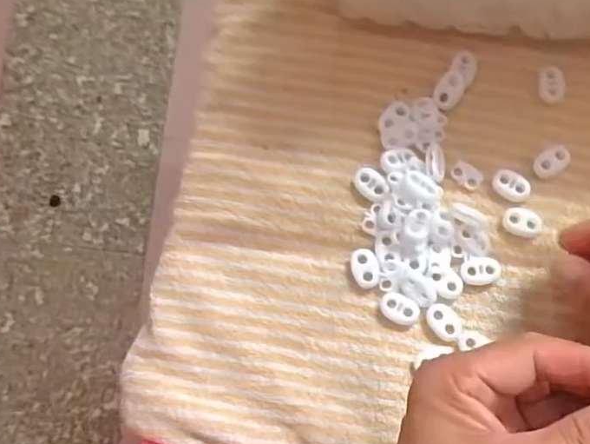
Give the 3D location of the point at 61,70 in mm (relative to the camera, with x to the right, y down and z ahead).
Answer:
(-333, -213, 973)

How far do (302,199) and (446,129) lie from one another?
9.3cm

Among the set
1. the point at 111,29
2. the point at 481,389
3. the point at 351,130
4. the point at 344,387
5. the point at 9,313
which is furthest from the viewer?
the point at 111,29

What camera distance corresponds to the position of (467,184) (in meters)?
0.326

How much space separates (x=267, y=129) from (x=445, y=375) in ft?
0.606

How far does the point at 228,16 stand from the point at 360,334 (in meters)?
0.202

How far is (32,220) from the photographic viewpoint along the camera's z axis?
0.924 meters

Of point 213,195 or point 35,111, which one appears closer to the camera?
point 213,195

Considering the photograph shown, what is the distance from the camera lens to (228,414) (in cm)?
30.9

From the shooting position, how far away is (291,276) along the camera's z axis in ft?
1.076

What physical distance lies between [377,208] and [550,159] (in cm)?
10.4

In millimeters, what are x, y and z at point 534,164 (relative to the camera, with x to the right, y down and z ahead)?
(138, -33, 320)

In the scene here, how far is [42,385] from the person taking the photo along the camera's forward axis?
86.4cm

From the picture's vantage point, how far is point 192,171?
356 mm

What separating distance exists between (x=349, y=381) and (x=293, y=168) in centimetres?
12.4

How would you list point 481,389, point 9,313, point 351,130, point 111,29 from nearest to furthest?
point 481,389 → point 351,130 → point 9,313 → point 111,29

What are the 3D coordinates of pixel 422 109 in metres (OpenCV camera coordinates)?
(0.074, -0.064, 0.334)

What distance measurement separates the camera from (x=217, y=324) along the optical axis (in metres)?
0.325

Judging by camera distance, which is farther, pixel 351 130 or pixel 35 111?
pixel 35 111

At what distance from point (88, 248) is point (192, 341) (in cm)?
63.0

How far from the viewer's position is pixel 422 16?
0.327m

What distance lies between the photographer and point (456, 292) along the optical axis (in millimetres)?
307
